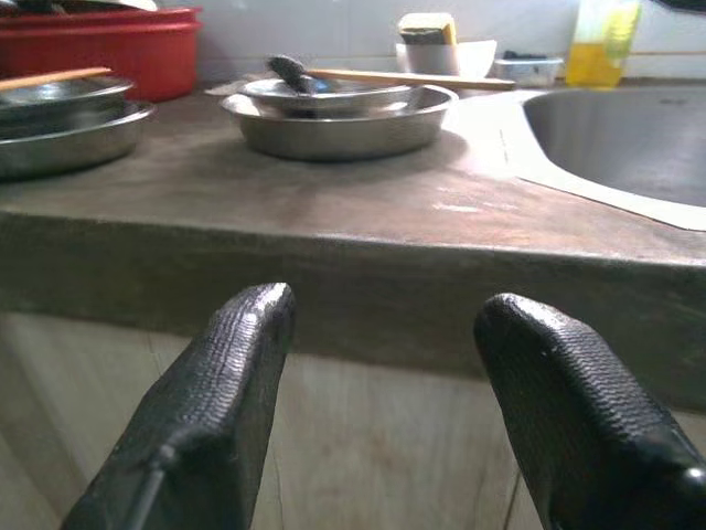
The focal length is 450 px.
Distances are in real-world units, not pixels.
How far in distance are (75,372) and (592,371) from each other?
1.355ft

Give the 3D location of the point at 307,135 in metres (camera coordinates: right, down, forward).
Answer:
(-0.033, -0.089, 0.308)

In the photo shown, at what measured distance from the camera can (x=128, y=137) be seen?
1.155 ft

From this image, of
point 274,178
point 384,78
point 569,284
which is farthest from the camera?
point 384,78

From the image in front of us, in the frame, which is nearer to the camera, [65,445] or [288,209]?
[288,209]

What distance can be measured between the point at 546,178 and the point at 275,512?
36.4 cm

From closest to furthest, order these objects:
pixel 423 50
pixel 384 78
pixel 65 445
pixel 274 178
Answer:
pixel 274 178
pixel 384 78
pixel 65 445
pixel 423 50

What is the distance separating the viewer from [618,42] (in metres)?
0.565

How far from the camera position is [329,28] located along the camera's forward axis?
711 mm

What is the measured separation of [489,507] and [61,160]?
1.300ft

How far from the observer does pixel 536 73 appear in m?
0.596

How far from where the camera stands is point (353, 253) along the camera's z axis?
0.710 ft

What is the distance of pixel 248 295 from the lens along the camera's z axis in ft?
0.288

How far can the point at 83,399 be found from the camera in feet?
1.290

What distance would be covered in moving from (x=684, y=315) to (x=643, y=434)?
0.169 m

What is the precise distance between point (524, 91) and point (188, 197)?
0.486 meters

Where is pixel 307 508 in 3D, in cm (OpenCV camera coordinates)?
(-4.2, 21.2, 38.8)

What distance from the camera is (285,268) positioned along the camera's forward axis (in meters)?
0.231

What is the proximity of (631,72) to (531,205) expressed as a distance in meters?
0.552

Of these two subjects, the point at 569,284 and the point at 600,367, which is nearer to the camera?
the point at 600,367

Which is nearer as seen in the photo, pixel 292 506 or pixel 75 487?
pixel 292 506

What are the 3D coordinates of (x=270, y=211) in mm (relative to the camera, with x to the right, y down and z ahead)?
(-47, -29, 248)

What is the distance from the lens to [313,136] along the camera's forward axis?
0.308 m
